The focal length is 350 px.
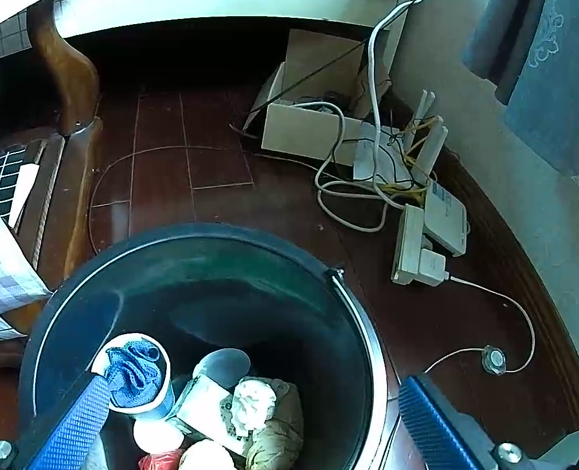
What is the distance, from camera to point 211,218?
23.70 inches

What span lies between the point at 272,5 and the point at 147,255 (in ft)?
2.177

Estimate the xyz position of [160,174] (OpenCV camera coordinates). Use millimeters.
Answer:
(-254, -125, 663)

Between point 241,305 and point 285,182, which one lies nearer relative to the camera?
point 241,305

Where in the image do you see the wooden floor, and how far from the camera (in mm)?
[191,155], 711 mm

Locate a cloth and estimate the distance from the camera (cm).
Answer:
(133, 371), 24.2 cm

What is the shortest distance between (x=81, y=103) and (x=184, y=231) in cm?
51.1

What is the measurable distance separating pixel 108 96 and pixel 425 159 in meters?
0.846

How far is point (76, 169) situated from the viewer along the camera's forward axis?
523mm

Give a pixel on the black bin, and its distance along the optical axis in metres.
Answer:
(76,315), 0.222 metres

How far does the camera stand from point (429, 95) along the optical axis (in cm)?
74.2

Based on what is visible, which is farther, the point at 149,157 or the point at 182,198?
the point at 149,157

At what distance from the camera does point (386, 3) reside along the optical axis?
704mm

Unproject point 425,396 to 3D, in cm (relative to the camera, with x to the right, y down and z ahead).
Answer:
(4.1, 4.5, 8.9)

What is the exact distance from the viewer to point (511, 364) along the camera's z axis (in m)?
0.484

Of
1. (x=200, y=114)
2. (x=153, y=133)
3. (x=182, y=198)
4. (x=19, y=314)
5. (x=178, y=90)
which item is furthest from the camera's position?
(x=178, y=90)

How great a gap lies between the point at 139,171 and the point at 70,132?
0.561 feet

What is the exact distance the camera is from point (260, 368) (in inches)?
14.68

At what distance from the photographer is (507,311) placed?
552 mm

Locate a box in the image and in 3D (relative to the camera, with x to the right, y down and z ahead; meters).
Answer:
[306,126], at (0.037, -0.217, 0.683)

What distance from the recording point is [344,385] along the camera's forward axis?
0.247 m
